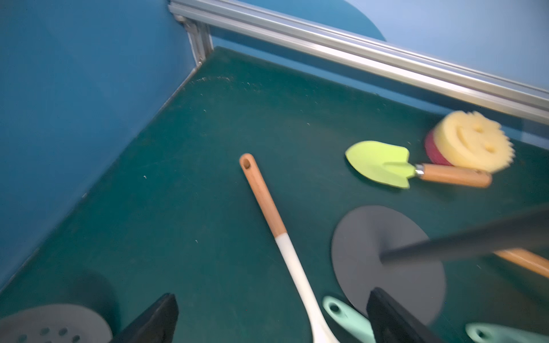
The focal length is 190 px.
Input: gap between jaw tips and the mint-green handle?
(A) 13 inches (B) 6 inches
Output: (B) 6 inches
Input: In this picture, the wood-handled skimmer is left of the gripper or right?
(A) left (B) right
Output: (A) left
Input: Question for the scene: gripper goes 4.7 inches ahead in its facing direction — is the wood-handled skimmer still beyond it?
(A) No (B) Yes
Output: (B) Yes
